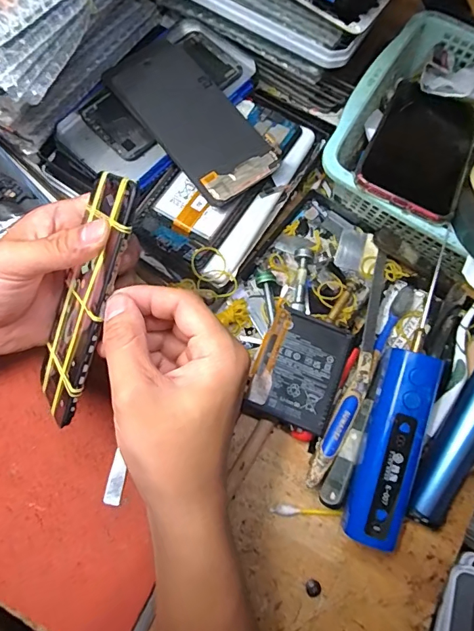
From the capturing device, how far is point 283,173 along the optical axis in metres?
0.363

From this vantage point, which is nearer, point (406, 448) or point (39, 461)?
point (406, 448)

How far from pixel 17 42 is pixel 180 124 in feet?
0.419

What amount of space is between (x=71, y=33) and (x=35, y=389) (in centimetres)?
25.8

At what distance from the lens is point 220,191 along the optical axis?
0.335 metres

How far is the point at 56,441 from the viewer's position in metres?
0.321

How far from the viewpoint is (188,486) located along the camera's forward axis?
0.700 feet

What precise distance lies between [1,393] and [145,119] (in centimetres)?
25.0

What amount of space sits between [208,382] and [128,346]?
46 mm

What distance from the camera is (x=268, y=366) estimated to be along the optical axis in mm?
324

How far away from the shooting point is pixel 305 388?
1.047 ft

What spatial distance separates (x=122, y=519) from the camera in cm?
30.8

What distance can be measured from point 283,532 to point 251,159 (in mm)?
284

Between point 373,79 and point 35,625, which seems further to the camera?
point 373,79

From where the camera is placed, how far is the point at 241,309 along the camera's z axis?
1.144ft

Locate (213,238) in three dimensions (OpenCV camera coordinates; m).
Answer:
(-0.019, -0.061, 0.343)

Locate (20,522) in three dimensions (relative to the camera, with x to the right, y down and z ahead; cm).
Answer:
(-15.3, 14.6, 30.3)

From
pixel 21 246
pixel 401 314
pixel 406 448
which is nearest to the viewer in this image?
pixel 21 246

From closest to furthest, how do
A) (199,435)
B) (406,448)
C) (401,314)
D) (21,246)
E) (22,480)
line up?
(199,435) < (21,246) < (406,448) < (22,480) < (401,314)

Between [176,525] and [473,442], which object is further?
[473,442]

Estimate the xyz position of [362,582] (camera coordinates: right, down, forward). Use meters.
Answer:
(0.089, 0.190, 0.307)

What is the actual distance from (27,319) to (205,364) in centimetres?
13.9

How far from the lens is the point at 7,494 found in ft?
1.011
